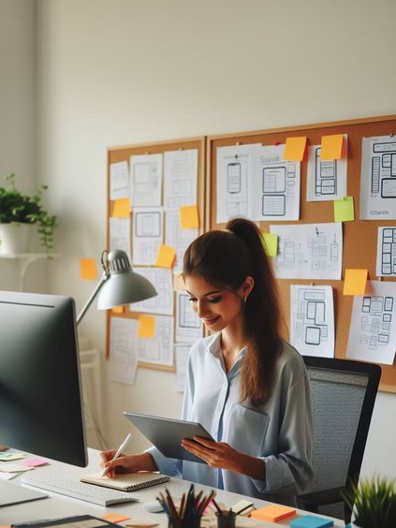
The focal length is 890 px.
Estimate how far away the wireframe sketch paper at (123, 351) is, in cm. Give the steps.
Opposite edges: (123, 317), (123, 384)
Actual size ≈ 30.3 cm
Size in pixels = 384 - 317 = 67 px
Depth = focal length · actual size / size in pixels = 890 · 30.3 / 67 = 402.5 cm
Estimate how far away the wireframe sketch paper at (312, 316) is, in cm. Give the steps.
Opposite edges: (313, 285), (311, 356)
Actual size ≈ 25.3 cm
Size in pixels = √((313 - 311)² + (356 - 285)²) = 71 px
Depth = focal length · actual size / size in pixels = 890 · 25.3 / 71 = 317.1 cm
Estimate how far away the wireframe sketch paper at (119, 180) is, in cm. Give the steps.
Opposite edges: (119, 161), (119, 198)
Actual size ≈ 16.6 cm
Size in pixels = 198 - 161 = 37 px
Depth = focal length · actual size / size in pixels = 890 · 16.6 / 37 = 399.3 cm
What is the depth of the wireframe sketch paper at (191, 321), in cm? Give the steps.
Opposite edges: (184, 292), (184, 344)
Actual size ≈ 21.6 cm
Size in pixels = 344 - 292 = 52 px
Depth = focal length · actual size / size in pixels = 890 · 21.6 / 52 = 369.7 cm
